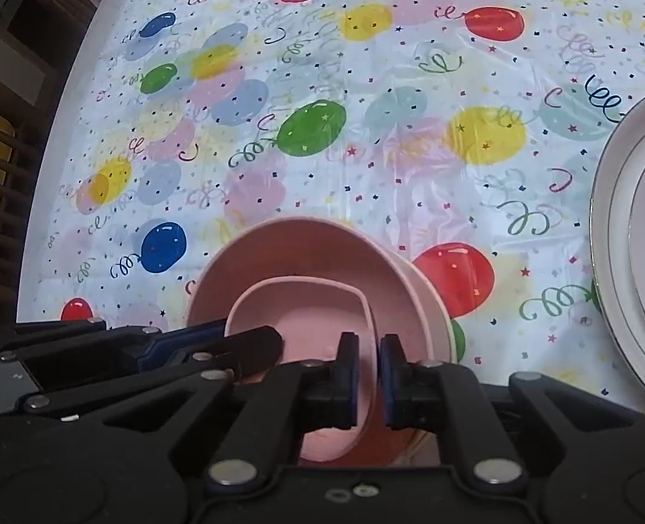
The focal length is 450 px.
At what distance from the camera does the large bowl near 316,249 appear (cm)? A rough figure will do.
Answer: 16
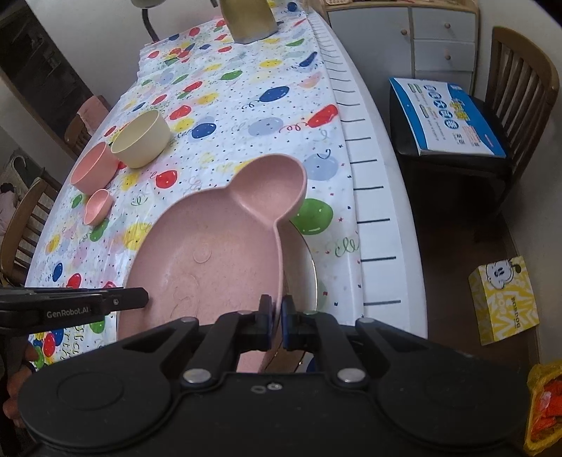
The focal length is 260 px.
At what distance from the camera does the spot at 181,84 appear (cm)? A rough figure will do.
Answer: 56
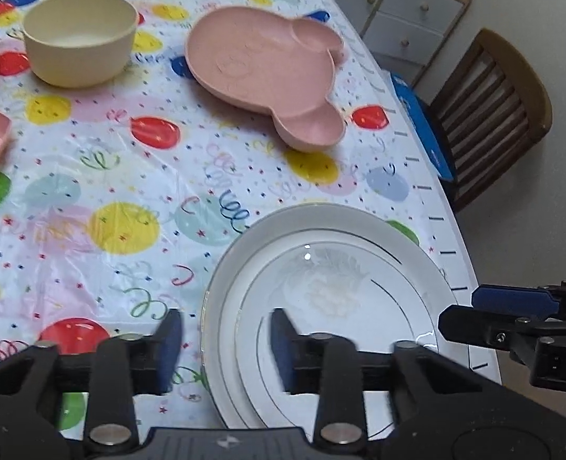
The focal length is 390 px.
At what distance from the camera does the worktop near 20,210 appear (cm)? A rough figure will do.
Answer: 23
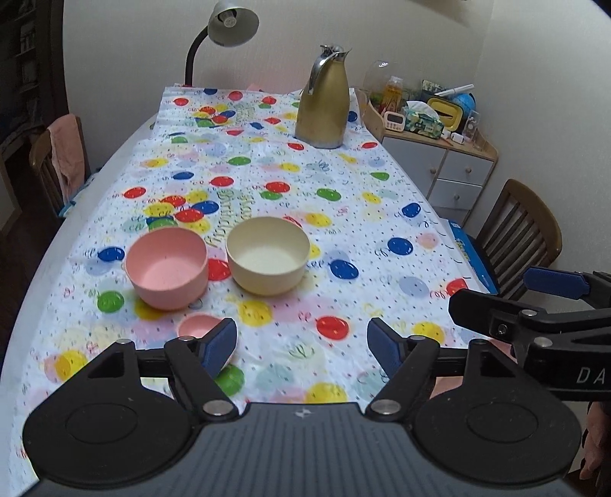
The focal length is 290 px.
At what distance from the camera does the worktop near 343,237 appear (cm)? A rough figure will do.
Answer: 47
